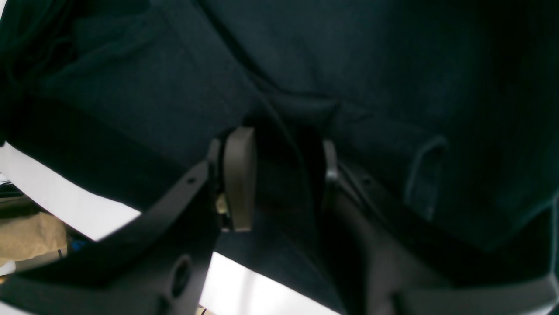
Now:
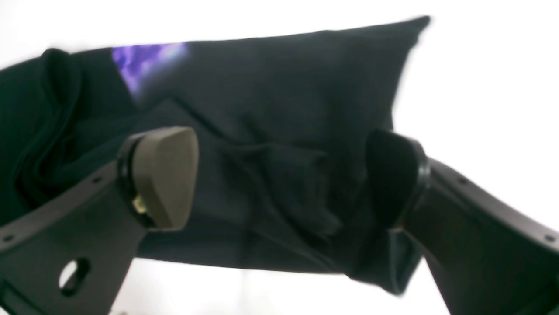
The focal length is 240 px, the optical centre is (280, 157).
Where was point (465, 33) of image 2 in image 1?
out of view
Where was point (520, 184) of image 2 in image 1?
out of view
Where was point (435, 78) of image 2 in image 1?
out of view
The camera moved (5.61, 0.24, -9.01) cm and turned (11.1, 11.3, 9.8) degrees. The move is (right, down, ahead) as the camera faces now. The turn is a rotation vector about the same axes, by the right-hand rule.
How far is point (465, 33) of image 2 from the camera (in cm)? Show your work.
Match in image 1: out of view, so can't triangulate
Depth ~ 19.5 cm
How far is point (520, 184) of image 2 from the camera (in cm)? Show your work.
Match in image 1: out of view, so can't triangulate
Depth ~ 18.0 cm
